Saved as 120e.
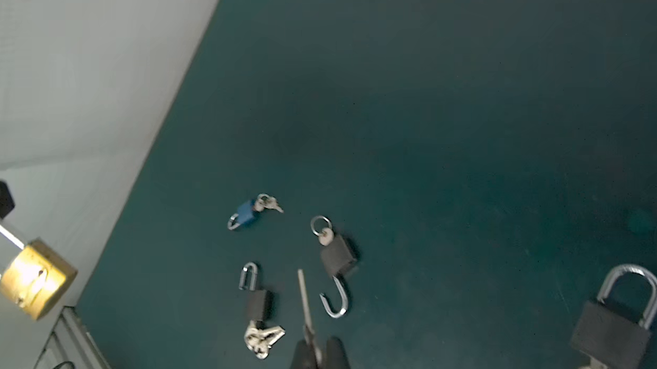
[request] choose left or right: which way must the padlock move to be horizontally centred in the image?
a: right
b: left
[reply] b
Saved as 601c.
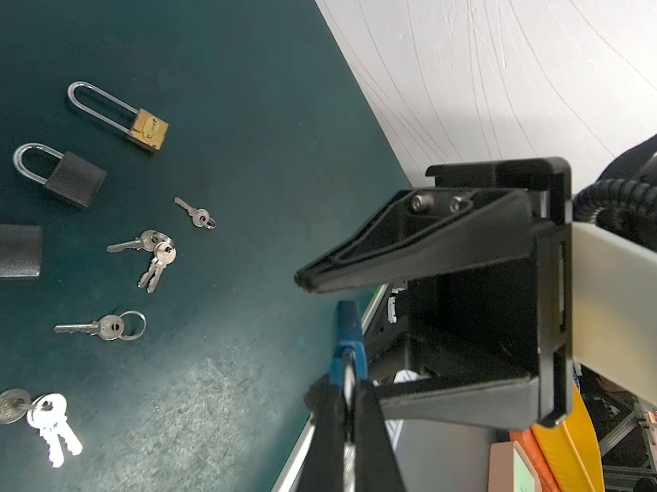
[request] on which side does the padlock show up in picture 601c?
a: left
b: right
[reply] a
